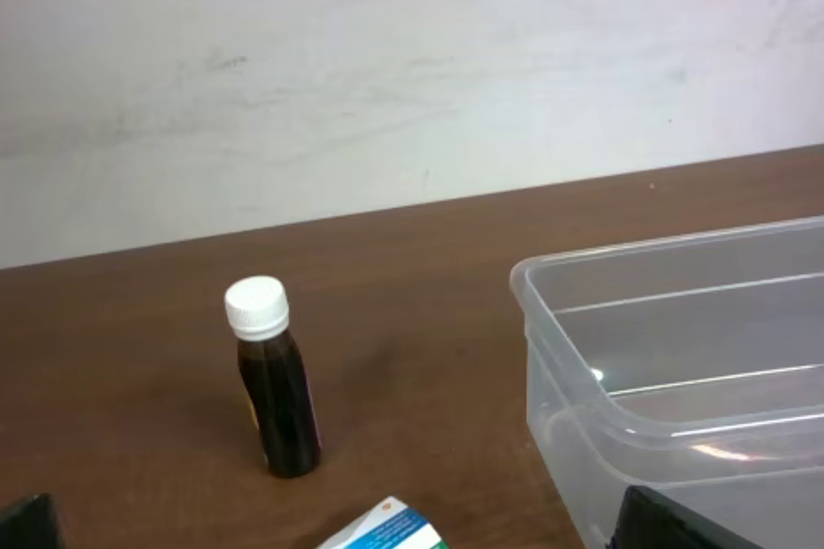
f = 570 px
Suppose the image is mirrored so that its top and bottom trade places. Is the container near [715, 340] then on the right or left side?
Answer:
right
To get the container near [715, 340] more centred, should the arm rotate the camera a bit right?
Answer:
yes
